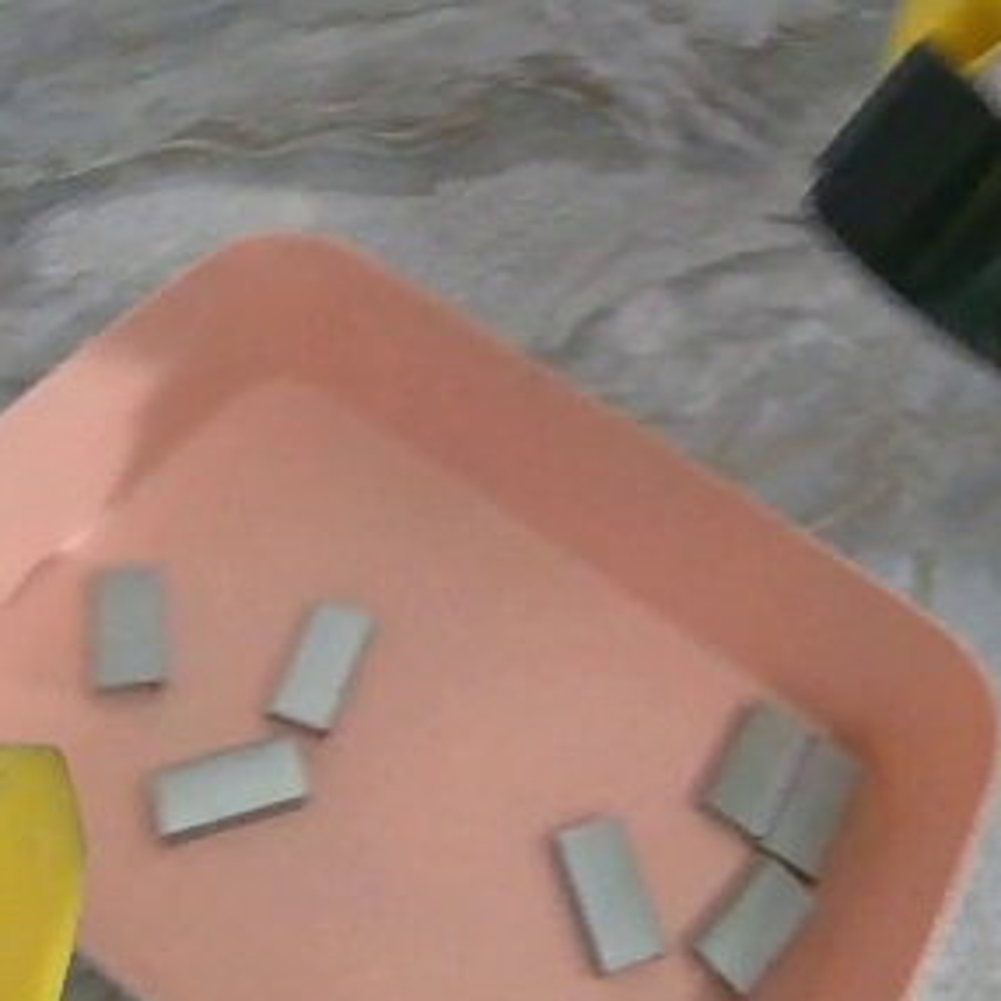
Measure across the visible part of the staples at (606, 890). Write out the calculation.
Real size ≈ 2.6 cm
Opposite edges: (584, 822), (633, 968)
Apparent size = sqrt((633 - 584)^2 + (968 - 822)^2) = 154 px
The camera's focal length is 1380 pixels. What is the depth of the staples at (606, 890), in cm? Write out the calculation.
Depth = focal length * real size / apparent size = 1380 * 2.6 / 154 = 23.3 cm
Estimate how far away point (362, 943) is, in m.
0.241
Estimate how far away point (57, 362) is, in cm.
30.7
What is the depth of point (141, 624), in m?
0.267
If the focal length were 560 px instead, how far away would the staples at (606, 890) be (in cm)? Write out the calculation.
Depth = focal length * real size / apparent size = 560 * 2.6 / 154 = 9.5 cm
